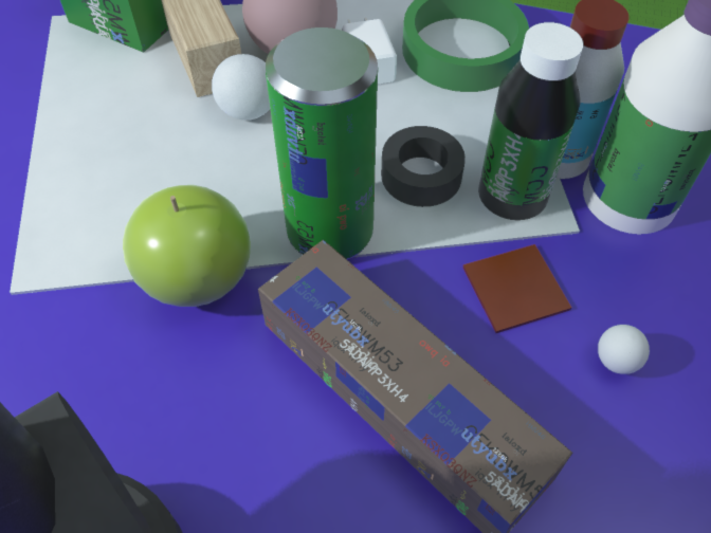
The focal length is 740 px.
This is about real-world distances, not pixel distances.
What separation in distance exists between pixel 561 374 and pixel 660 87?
0.532 ft

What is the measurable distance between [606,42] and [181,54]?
29.2cm

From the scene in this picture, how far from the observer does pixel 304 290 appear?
0.39m

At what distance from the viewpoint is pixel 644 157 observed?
40.8 centimetres

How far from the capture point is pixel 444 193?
1.516 ft

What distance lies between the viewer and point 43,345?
41.6cm

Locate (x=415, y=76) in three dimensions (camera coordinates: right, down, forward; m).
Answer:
(0.044, -0.139, 0.538)

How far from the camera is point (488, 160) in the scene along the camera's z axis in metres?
0.44

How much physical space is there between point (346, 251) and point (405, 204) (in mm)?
60

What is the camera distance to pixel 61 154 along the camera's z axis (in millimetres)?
493

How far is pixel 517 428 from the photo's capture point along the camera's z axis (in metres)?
0.34

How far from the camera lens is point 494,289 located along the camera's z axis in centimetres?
43.2

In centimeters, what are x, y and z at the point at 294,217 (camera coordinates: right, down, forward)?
(-3.4, -2.8, 41.5)

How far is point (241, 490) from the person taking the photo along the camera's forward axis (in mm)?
370

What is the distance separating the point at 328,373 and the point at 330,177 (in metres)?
0.10

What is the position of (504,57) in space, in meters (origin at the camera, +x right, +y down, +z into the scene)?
(0.105, -0.147, 0.514)

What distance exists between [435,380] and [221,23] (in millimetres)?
293
